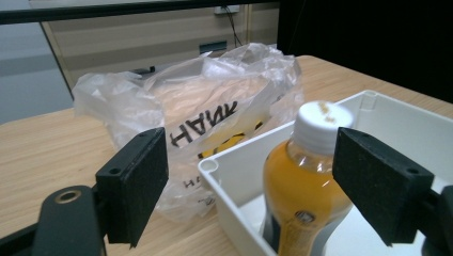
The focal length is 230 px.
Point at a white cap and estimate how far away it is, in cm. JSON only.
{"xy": [323, 115], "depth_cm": 12.4}
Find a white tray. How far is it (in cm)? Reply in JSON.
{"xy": [414, 130], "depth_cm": 31.0}
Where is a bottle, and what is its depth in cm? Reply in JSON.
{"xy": [309, 204], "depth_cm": 13.0}
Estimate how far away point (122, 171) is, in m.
0.066
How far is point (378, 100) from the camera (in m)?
0.337
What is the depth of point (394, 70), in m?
1.228
